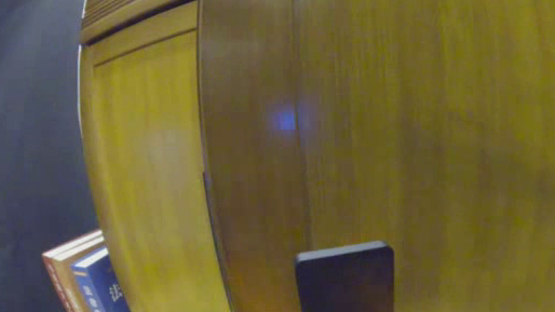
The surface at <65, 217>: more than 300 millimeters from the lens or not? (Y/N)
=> Y
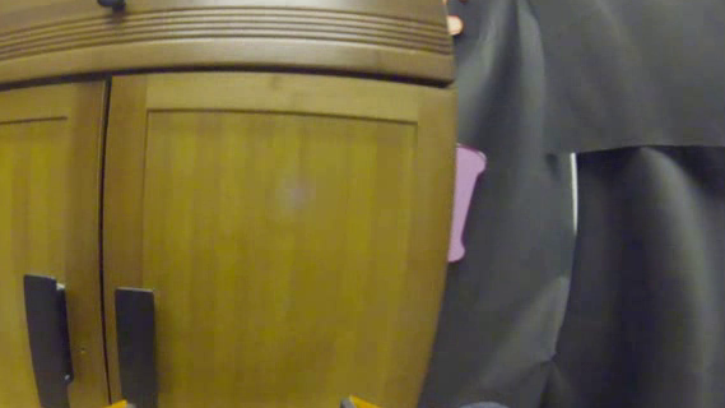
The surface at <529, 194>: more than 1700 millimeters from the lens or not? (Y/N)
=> N
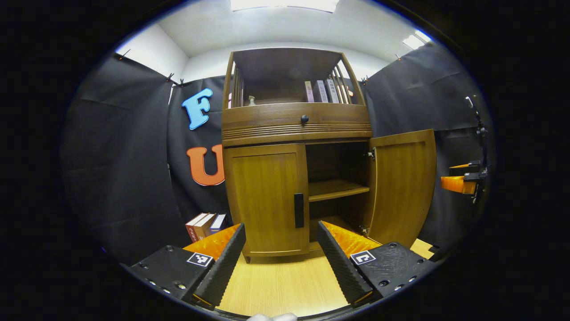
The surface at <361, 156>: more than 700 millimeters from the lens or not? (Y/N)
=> N
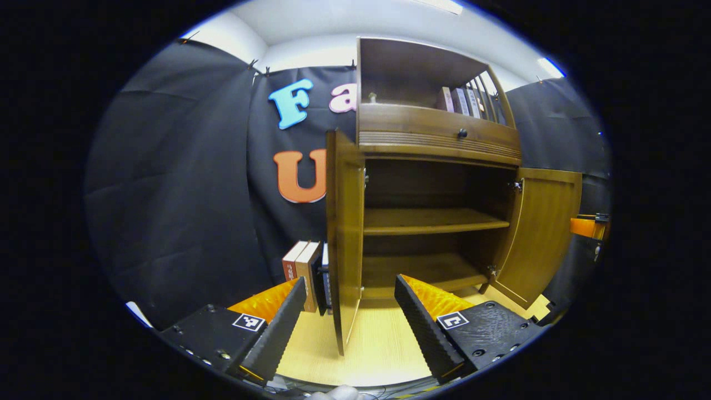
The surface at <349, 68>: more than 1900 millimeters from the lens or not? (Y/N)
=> N
